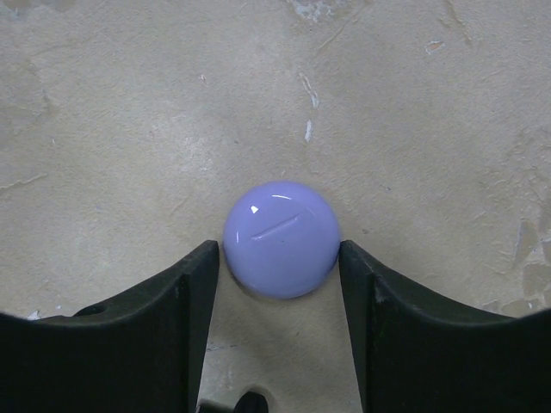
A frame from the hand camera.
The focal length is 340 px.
Quick sanity check: the spot at pixel x=250, y=320 more than 31 cm out from the camera?
=> No.
Check whether the distance from the camera to the spot at pixel x=336, y=34 exceeds 34 cm.
=> No.
Would you say the spot at pixel x=431, y=397 sits under 12 cm away from the camera?
=> Yes.
camera to the spot at pixel x=386, y=213 distance pls
No need to be exact.
=> I'd estimate 16 cm.
Straight-line distance, the spot at pixel x=250, y=320 to the spot at pixel x=126, y=199? No need to be exact.
=> Estimated: 8 cm.
Please verify whether the lens is less than 30 cm from the spot at pixel x=399, y=132.
=> Yes.
How far off is the spot at pixel x=241, y=62 from whoever took this picture? No need to be exact.
=> I'd say 15 cm.
Distance of the spot at pixel x=386, y=213 relative to the spot at pixel x=241, y=62? No need to be exact.
=> 10 cm or so.
